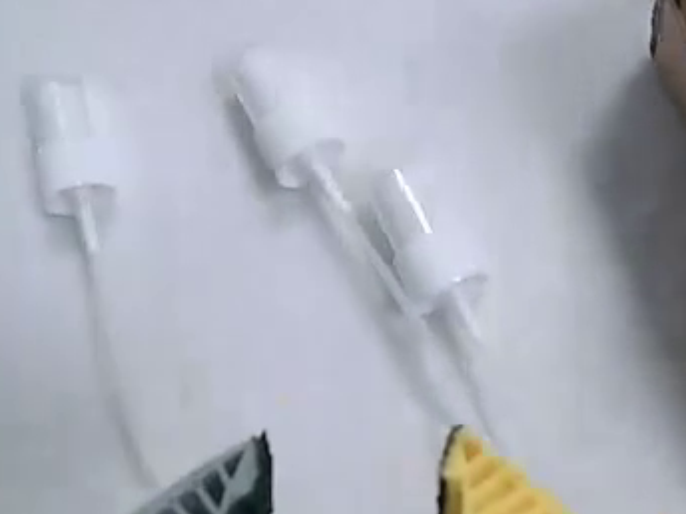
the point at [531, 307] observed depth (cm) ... 26.3
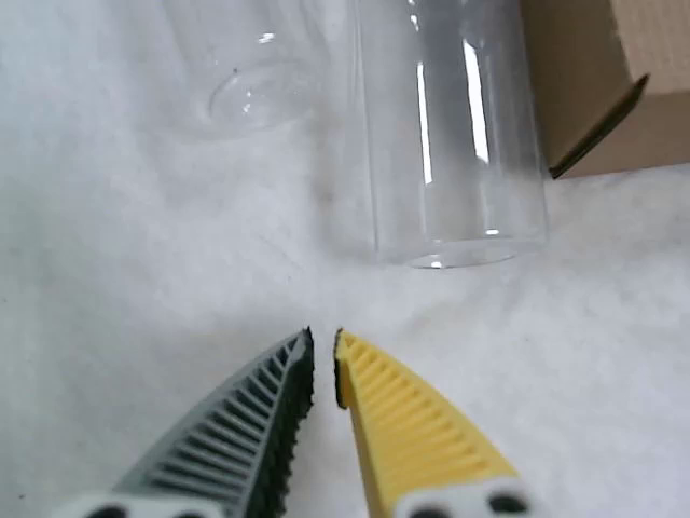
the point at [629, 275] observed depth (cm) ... 14.8
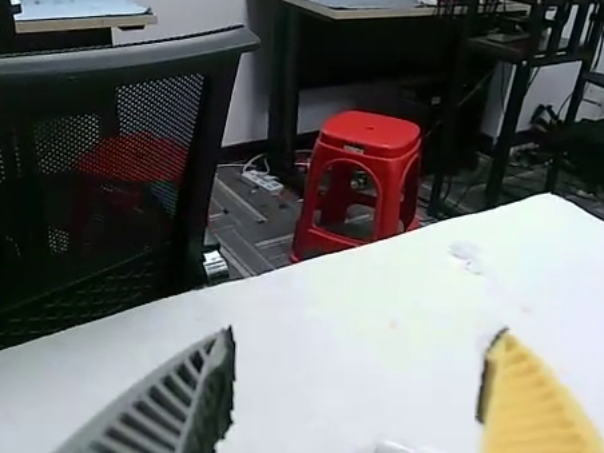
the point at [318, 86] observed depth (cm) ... 198.7
